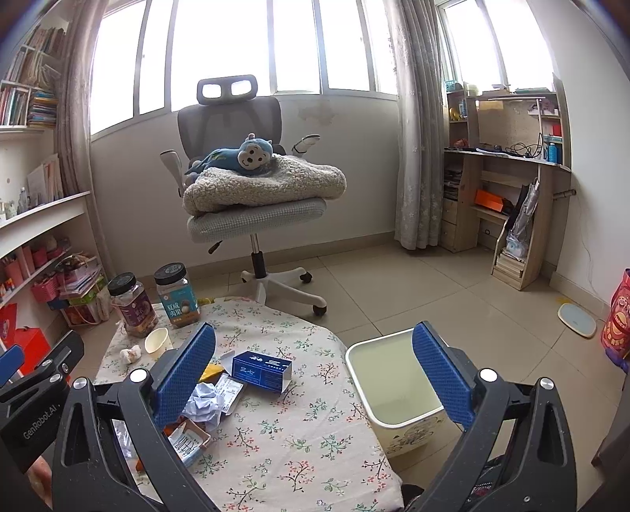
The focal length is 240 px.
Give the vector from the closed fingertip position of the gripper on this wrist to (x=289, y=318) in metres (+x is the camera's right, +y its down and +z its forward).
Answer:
(-0.075, 0.135, 0.543)

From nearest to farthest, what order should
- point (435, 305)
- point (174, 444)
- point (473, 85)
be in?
1. point (174, 444)
2. point (435, 305)
3. point (473, 85)

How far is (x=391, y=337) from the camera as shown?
1.675ft

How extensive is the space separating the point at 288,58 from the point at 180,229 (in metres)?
1.281

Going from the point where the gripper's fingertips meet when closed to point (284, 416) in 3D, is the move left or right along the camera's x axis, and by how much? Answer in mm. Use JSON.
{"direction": "left", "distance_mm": 54}

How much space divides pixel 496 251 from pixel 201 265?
1806 mm

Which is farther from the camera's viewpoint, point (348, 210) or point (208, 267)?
point (348, 210)

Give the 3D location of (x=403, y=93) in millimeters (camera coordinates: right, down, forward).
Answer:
(538, -1003, 1172)

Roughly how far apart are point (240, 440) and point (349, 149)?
61.28 inches

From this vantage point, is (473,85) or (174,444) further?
(473,85)

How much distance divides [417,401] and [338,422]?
293 mm

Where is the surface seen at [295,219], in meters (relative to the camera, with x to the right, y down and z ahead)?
(-0.063, -0.121, 0.757)

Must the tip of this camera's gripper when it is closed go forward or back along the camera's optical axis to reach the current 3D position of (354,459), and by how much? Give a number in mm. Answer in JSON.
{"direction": "forward", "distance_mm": 130}

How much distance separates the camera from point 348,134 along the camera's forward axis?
140.6 cm

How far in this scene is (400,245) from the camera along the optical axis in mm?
1698

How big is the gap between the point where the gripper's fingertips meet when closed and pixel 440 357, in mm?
68

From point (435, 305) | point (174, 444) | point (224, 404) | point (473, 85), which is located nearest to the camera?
point (174, 444)

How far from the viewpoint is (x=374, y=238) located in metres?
1.701

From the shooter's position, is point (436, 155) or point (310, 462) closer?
point (310, 462)

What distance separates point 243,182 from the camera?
679mm

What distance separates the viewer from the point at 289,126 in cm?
129.7

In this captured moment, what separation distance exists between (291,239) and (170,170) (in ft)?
2.992

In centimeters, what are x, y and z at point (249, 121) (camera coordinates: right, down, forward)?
(-32.5, -66.7, 103.0)

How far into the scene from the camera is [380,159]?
4.996ft

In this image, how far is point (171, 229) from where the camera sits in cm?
129.0

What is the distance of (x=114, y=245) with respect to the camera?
117.0 centimetres

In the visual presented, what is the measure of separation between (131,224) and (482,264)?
7.384ft
